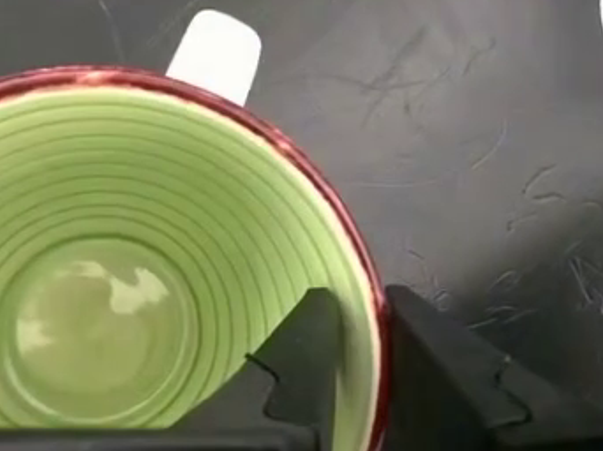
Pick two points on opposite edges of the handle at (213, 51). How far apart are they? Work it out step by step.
True size ≈ 2.6 cm
Endpoints: (182, 39), (256, 68)
Size in pixels = √((256 - 182)² + (68 - 39)²) = 79 px
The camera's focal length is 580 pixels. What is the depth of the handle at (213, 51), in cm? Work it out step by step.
Depth = focal length × true size / size in pixels = 580 × 2.6 / 79 = 19.1 cm
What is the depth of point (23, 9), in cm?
17.7
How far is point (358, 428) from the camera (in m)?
0.09
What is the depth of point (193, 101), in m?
0.09
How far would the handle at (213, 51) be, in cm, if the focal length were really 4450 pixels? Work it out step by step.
Depth = focal length × true size / size in pixels = 4450 × 2.6 / 79 = 146.5 cm
